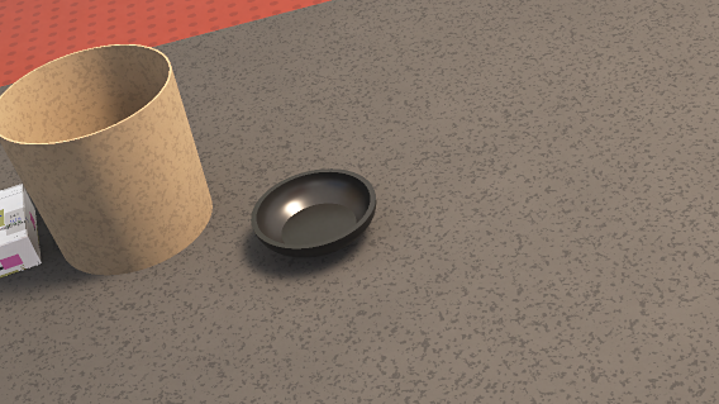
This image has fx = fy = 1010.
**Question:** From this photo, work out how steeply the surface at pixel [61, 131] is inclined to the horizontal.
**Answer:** 88 deg.

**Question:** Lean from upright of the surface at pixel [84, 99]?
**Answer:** 2 deg.

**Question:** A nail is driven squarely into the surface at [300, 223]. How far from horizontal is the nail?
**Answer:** 90 deg.

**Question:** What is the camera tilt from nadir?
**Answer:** 54 deg.

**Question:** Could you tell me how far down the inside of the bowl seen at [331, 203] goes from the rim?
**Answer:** 17 millimetres.

